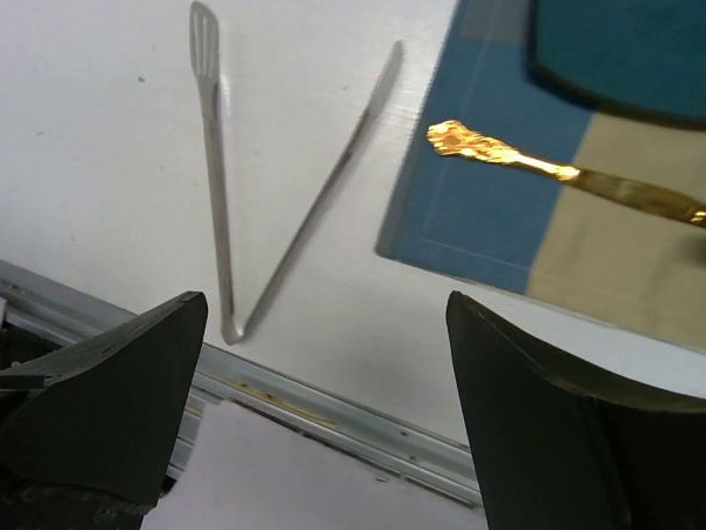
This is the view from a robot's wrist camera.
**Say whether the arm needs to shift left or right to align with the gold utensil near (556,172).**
right

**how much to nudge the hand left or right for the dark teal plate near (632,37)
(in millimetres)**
right 195 mm

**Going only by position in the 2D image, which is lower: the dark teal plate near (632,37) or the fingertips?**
the fingertips

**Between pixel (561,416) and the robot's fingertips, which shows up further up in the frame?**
the robot's fingertips

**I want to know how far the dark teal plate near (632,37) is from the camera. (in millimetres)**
300 mm

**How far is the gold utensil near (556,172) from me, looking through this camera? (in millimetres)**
332 mm

